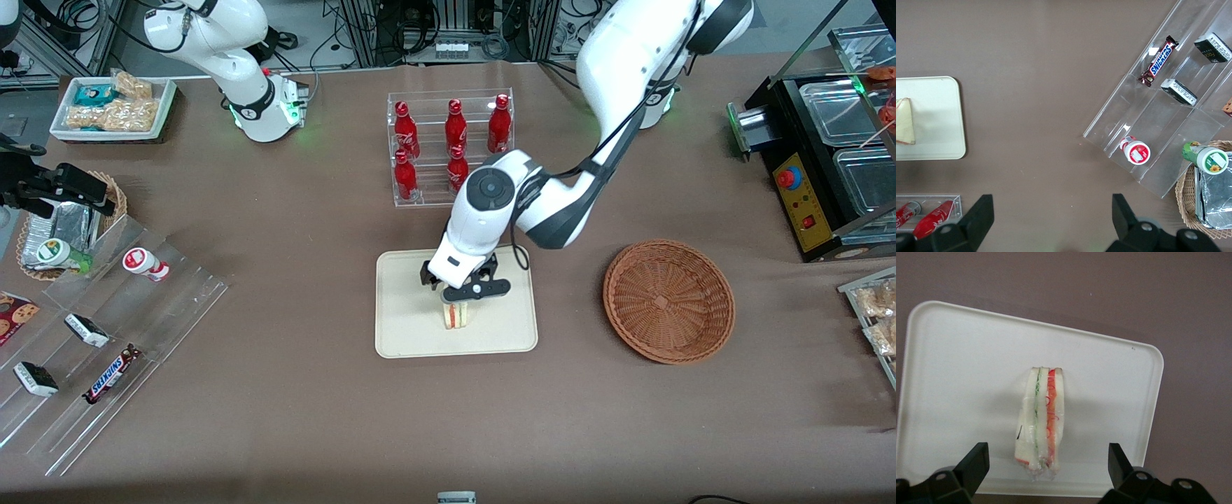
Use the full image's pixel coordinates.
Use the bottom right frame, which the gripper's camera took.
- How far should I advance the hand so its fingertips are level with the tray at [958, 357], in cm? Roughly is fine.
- 13 centimeters forward.
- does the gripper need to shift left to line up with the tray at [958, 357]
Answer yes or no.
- yes
